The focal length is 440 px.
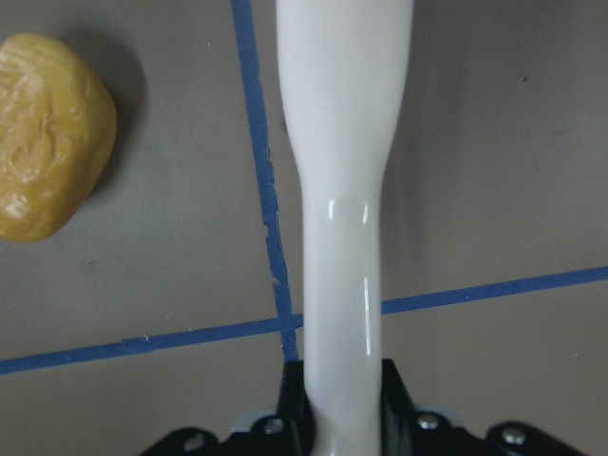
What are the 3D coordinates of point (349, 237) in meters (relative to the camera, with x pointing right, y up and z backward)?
(0.012, -0.004, -0.133)

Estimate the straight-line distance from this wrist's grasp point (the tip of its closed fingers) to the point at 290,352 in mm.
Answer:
134

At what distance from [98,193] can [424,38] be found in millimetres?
198

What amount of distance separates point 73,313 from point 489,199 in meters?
0.26

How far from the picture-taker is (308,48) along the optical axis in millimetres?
130

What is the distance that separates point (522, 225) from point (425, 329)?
91 mm

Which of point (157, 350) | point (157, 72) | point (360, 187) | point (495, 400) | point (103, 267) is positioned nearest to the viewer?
point (360, 187)

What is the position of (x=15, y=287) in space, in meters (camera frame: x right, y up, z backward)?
(-0.173, -0.037, -0.257)

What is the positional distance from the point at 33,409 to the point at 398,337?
243mm

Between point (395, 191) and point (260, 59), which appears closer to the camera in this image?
point (260, 59)

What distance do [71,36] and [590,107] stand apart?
28.8 cm

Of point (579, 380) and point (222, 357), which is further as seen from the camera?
point (579, 380)

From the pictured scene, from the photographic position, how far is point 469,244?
277 millimetres

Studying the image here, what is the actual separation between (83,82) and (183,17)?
6.2 centimetres

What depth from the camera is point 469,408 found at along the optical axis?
0.32 m

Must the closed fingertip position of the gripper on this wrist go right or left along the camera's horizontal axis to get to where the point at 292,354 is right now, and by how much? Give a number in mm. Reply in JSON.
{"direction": "left", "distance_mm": 22}

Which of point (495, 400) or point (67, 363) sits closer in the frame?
point (67, 363)

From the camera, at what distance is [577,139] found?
0.26 m

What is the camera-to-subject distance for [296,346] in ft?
0.94

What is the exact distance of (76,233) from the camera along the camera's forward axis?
250mm

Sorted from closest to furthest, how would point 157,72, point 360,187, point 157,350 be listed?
point 360,187, point 157,72, point 157,350

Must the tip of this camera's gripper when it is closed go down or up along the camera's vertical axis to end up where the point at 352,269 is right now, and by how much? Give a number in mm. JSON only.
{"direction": "up", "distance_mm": 47}

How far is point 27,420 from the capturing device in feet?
0.94

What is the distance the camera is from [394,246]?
27.3 centimetres

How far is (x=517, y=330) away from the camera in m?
0.30

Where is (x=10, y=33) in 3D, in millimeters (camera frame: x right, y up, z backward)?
(-149, 95, -217)

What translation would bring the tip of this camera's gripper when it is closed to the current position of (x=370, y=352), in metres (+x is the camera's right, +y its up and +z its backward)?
(0.007, 0.021, 0.027)
